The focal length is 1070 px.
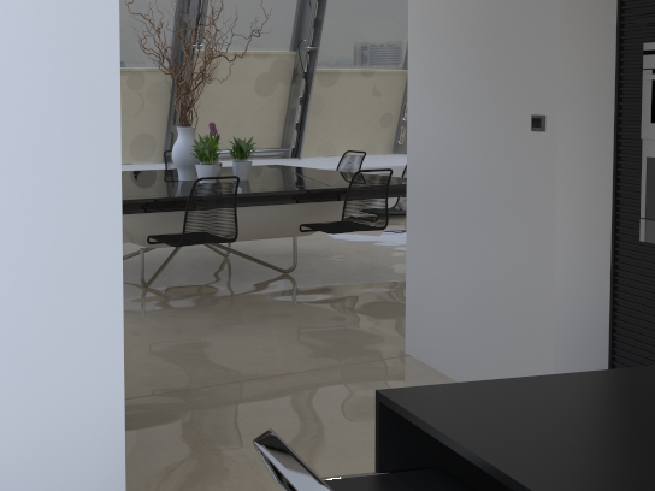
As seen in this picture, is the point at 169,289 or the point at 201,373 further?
the point at 169,289

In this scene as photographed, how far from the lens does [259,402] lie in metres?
5.10

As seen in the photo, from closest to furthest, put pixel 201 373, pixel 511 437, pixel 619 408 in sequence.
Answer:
pixel 511 437 < pixel 619 408 < pixel 201 373

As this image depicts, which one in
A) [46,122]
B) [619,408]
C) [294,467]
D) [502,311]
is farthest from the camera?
[502,311]

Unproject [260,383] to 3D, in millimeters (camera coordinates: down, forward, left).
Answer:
(694, 5429, 340)

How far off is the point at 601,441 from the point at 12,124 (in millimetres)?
1371

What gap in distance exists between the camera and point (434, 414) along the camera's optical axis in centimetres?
204

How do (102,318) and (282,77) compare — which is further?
(282,77)

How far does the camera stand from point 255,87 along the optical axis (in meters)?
11.6

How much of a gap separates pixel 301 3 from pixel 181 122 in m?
3.56

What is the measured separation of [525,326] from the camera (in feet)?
16.0

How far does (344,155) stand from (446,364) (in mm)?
4832

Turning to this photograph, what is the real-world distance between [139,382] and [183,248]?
472 cm

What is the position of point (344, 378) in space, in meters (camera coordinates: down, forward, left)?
(0.68, 5.55, -0.08)

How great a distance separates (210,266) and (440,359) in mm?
3691

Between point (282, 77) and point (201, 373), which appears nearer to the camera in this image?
point (201, 373)

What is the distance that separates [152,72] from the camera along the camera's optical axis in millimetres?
10810

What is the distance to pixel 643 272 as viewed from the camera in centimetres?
455

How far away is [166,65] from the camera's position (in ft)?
35.9

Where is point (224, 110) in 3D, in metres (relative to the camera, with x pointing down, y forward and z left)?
(-1.47, 11.48, 1.11)

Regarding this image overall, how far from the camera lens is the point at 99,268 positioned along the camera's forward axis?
2.42 m

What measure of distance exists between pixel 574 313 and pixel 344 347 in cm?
183

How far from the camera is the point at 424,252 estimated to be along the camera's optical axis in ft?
19.1
